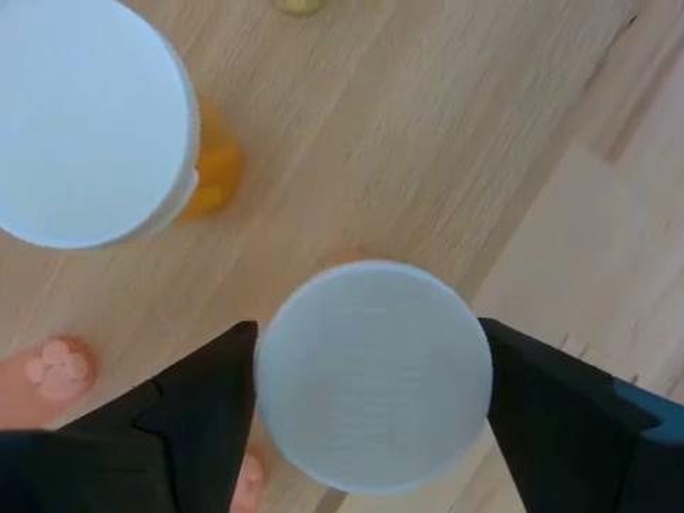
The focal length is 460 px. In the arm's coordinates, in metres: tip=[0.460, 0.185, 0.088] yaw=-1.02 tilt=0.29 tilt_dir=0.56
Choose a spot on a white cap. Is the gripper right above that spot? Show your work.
White cap: at (371, 374)
Spot straight below the gripper: (364, 341)
Gap right in the image ≈ -0.001 m
Gap up in the image ≈ 0.000 m
Image right, in the arm's axes = (cos(yaw), sin(yaw)) = (cos(-1.02), sin(-1.02)) = (0.523, -0.852)
Image up, in the arm's axes = (-sin(yaw), cos(yaw)) = (0.852, 0.523)
Move = gap right * image right + gap up * image up = -0.001 * (0.523, -0.852) + 0.000 * (0.852, 0.523) = (-0.001, 0.001) m
Target = tip + move = (0.460, 0.185) + (-0.001, 0.001) = (0.459, 0.186) m
Length of the move = sqrt((-0.001)^2 + 0.001^2) = 0.001 m
Lined up (within 0.02 m)? 0.001 < 0.02, so yes
